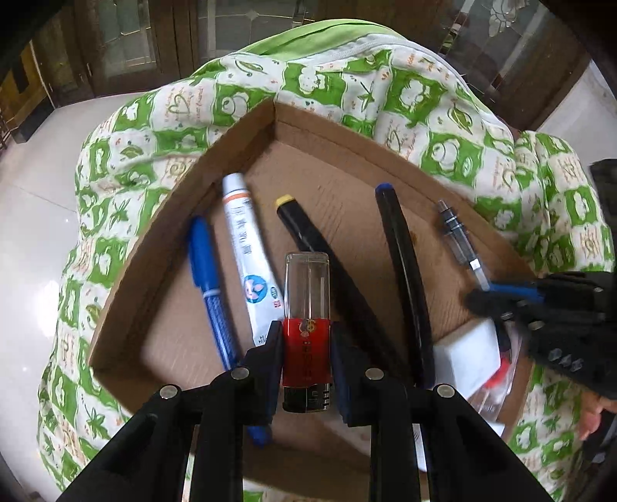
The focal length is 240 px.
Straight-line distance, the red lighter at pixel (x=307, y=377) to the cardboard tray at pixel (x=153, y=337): 3.7 in.
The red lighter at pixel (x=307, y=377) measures 0.9 in across.
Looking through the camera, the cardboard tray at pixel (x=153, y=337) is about 4.5 in away.
